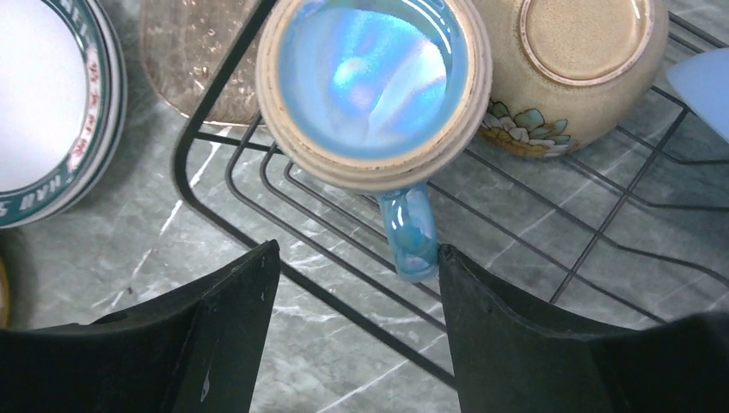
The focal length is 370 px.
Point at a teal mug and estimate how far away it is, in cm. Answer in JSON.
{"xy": [373, 66], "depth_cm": 12.6}
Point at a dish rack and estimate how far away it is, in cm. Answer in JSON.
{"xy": [603, 204], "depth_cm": 25.2}
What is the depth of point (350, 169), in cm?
12.8
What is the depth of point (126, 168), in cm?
28.4
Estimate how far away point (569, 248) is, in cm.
25.6
